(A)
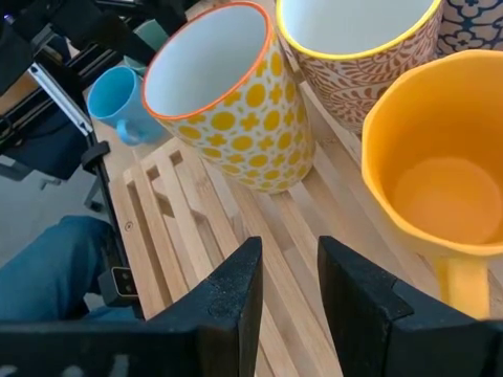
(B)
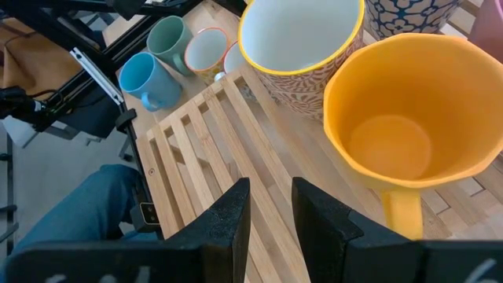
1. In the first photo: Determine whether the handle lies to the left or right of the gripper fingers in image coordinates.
right
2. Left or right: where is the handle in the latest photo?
right
